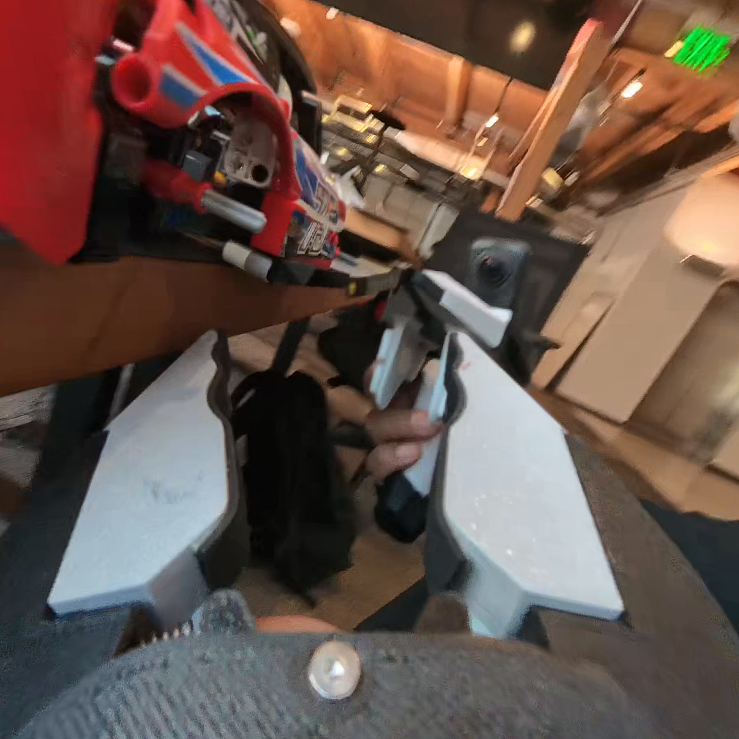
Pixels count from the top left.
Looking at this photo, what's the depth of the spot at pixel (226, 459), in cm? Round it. About 8cm from the camera.
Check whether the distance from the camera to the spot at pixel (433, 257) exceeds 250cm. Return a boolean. false
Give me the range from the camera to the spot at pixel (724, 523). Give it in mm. Depth: 315mm.
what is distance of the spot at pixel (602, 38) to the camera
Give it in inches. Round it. That's 136in.
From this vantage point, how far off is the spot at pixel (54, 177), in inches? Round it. Looks like 2in.
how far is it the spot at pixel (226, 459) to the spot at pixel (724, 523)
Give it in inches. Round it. I get 15in.
